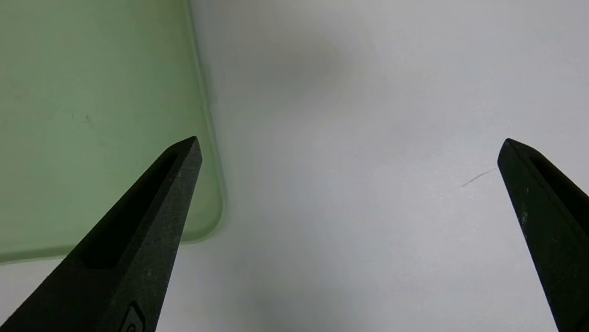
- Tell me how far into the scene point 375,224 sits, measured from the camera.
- About 31.5 centimetres
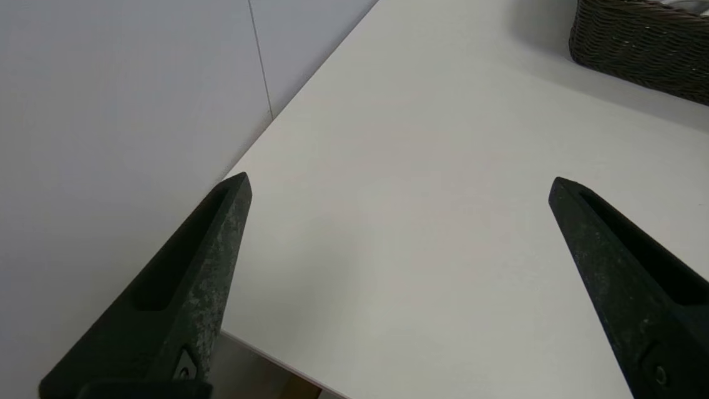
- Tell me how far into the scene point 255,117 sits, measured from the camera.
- About 37.7 centimetres
